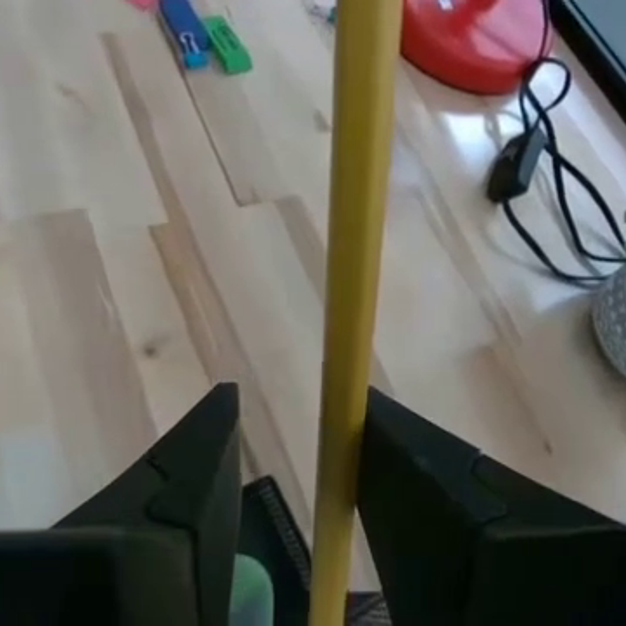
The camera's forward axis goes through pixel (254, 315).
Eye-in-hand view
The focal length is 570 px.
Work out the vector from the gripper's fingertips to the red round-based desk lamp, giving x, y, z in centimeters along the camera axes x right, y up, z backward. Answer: [15.8, 22.1, -31.8]
